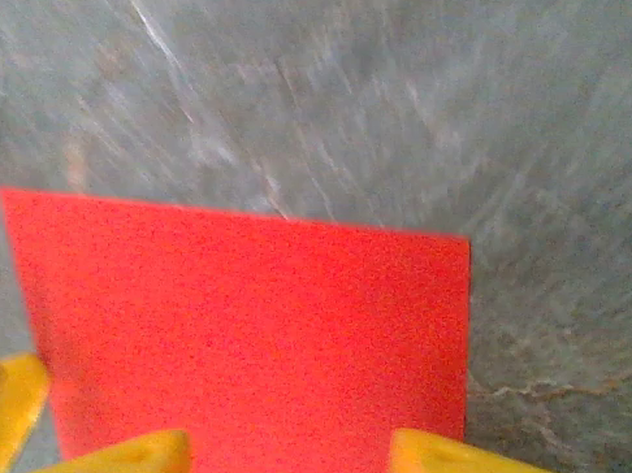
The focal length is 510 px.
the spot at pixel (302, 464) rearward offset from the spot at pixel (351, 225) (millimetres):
24
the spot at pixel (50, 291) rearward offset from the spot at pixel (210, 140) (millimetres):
76
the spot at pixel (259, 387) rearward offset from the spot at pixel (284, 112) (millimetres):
24
